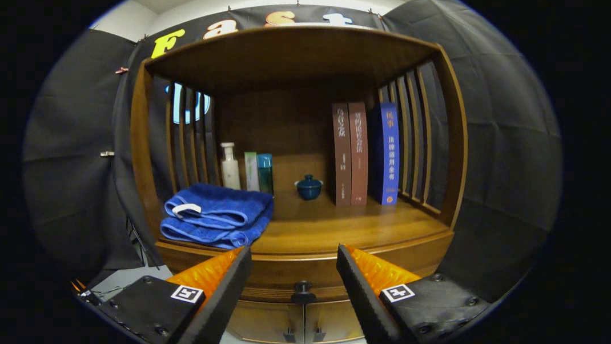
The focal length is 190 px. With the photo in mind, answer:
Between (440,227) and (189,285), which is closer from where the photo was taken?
(189,285)

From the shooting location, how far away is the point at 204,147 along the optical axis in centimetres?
45.4

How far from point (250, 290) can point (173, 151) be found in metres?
0.343

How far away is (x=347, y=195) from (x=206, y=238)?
31.2 centimetres

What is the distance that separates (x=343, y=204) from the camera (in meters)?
0.424

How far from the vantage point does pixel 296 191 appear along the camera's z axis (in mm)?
550

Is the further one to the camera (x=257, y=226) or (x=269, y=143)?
(x=269, y=143)

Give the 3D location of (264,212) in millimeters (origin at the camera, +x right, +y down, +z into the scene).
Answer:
(-78, 89, 341)

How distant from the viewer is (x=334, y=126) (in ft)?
1.296

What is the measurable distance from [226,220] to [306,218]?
6.34 inches

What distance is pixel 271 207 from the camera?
383 mm

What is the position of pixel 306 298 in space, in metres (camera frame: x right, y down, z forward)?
(0.005, 0.210, 0.212)

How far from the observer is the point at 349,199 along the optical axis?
0.423 metres

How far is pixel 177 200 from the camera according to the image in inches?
10.68

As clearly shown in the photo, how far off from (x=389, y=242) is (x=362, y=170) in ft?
0.675

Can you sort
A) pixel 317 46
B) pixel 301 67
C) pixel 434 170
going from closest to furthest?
pixel 317 46 < pixel 301 67 < pixel 434 170

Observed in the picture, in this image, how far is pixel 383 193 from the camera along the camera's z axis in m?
0.404

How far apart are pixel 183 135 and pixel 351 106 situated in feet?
1.274

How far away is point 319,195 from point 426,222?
0.963ft

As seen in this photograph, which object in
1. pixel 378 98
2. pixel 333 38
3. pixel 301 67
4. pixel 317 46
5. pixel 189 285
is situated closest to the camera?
pixel 189 285

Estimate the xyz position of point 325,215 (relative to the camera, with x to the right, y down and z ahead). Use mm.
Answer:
(42, 101, 374)

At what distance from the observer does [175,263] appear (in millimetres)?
232

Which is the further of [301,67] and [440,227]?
[301,67]
